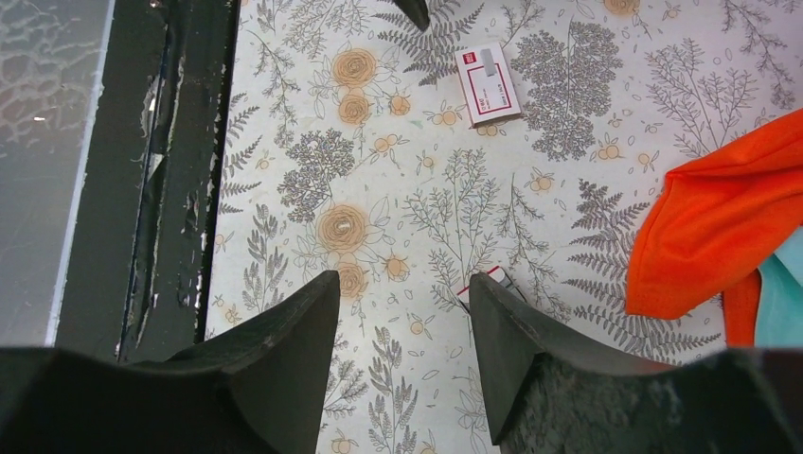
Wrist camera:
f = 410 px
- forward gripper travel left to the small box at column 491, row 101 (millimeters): 210
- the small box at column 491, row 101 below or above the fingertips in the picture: above
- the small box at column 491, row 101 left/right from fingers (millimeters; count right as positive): +70
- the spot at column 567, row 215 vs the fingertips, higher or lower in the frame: higher
